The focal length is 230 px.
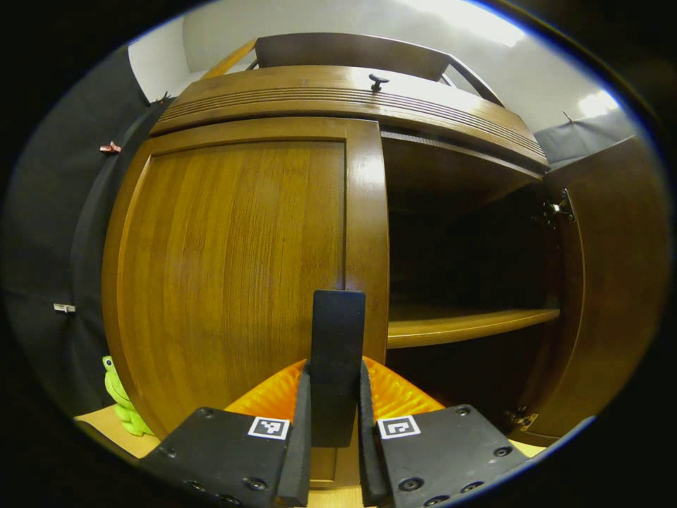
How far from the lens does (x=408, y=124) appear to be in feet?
0.649

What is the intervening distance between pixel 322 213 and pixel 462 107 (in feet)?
0.890

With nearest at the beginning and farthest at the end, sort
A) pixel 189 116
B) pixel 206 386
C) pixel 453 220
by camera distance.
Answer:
pixel 206 386 < pixel 189 116 < pixel 453 220

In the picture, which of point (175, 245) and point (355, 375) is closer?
point (355, 375)

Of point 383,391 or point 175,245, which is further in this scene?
point 175,245

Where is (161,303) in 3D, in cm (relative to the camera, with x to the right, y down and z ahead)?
(-14.8, 4.7, 14.3)

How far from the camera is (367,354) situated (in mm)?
146

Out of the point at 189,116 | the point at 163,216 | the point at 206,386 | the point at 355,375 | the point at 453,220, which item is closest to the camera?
the point at 355,375

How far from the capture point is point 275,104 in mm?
185

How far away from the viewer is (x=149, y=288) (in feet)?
0.469

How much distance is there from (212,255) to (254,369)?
104 mm

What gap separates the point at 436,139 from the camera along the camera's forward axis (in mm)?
207

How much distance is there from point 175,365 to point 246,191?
0.182 m

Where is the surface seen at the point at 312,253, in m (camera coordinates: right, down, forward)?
(-0.018, 0.000, 0.160)

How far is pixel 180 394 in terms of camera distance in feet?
0.422

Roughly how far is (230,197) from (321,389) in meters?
0.169

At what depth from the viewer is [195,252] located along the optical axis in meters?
0.154

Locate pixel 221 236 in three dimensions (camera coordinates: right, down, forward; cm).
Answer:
(-9.0, -1.6, 15.7)

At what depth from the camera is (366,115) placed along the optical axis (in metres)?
0.190

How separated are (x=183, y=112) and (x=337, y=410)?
0.376 metres

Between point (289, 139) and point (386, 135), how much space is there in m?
0.100

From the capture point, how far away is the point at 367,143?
178mm
